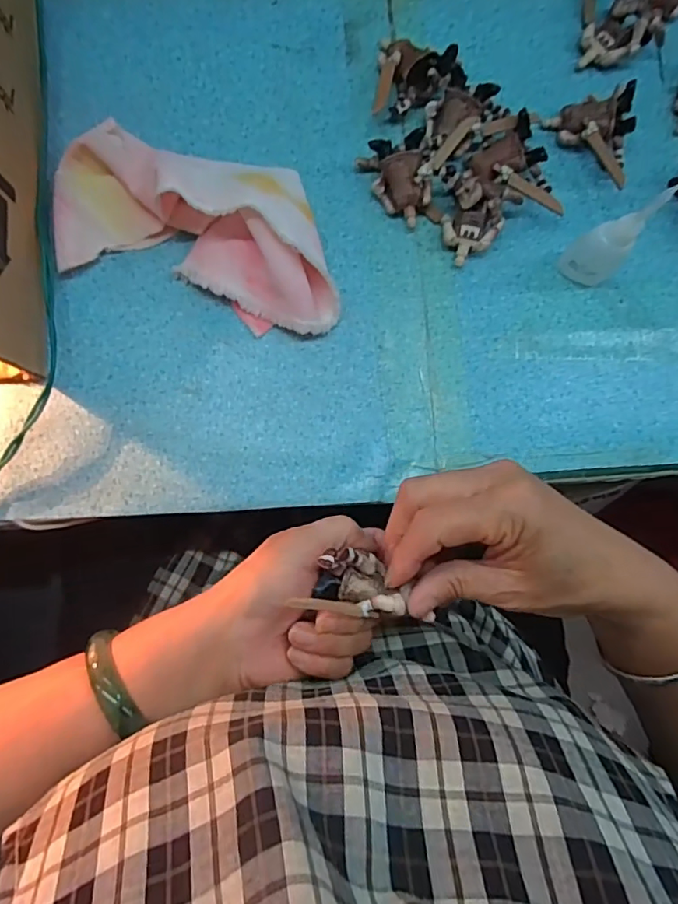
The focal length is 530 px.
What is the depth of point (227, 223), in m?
0.332
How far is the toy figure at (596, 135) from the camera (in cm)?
38.7
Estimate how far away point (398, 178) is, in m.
0.364
